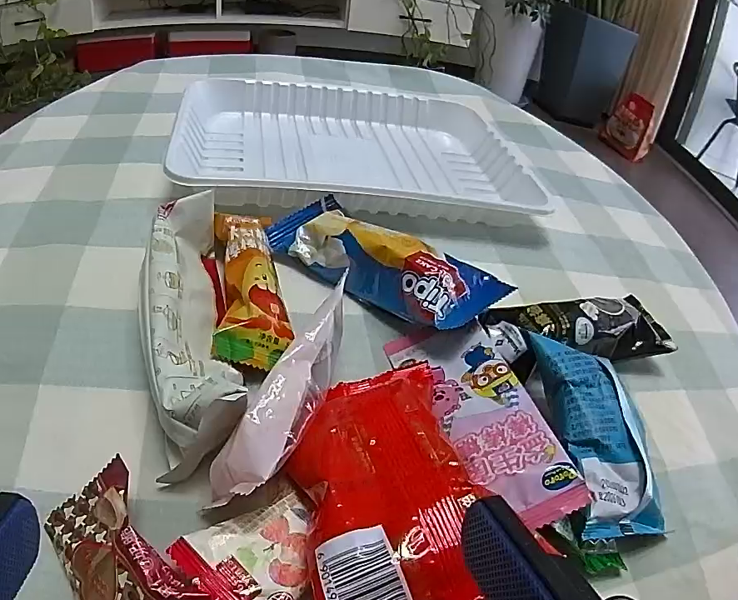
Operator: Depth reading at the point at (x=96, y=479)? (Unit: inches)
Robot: 6.4 inches
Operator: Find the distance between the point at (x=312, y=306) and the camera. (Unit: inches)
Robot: 10.8 inches
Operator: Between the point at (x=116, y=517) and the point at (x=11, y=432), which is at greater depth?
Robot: The point at (x=11, y=432)
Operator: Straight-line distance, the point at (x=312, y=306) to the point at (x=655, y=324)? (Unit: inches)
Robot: 8.5 inches
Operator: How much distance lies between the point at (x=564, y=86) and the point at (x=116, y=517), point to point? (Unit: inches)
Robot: 99.2 inches
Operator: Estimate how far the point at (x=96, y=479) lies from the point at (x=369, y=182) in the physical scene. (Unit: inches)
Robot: 11.5 inches
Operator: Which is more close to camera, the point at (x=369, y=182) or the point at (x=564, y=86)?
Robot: The point at (x=369, y=182)
